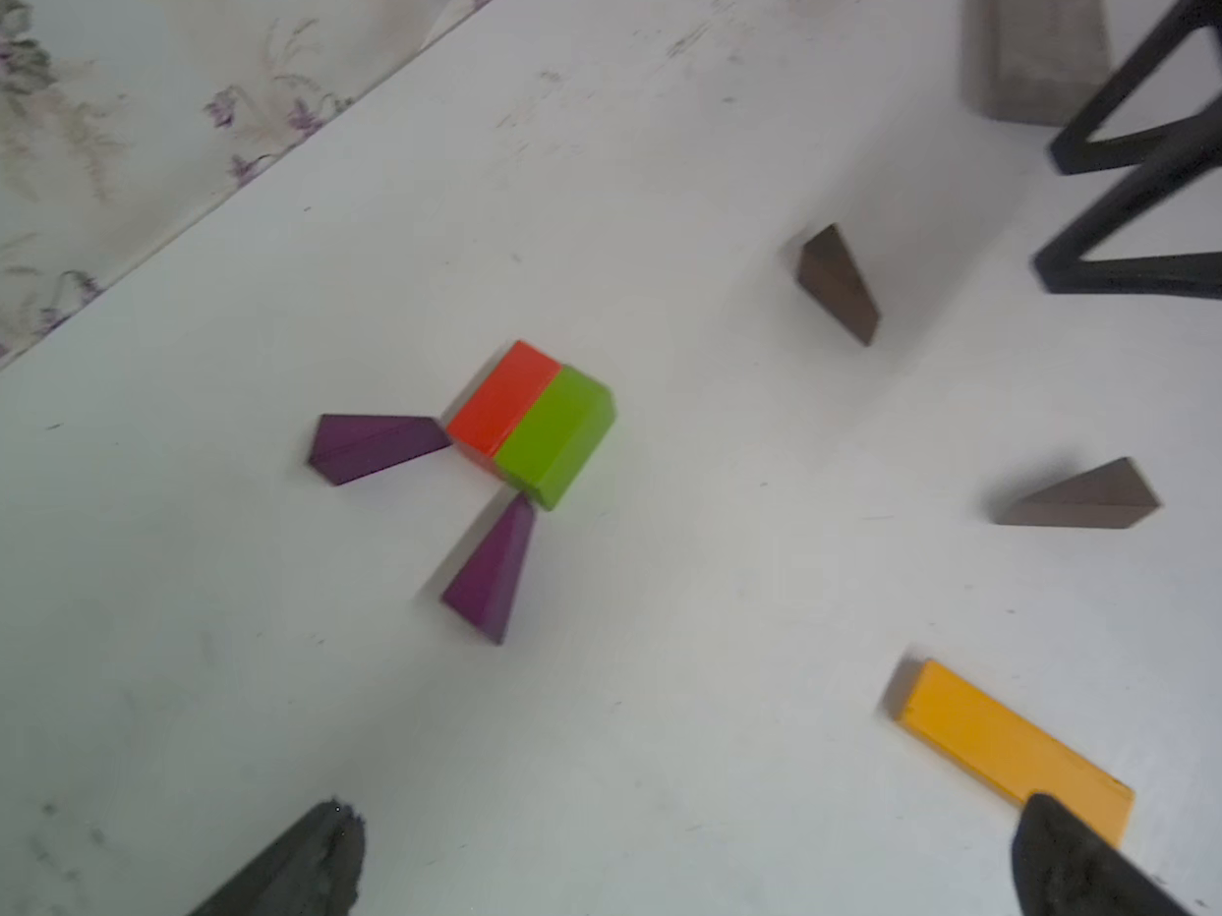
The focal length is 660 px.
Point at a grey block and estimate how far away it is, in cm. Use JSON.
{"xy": [1047, 50], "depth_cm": 42.5}
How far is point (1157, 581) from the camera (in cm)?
31.7
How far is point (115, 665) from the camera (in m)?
0.310
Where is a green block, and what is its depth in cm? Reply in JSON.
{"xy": [543, 455], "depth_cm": 31.8}
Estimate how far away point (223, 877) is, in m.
0.275
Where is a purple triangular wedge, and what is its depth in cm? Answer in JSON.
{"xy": [359, 447], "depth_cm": 32.6}
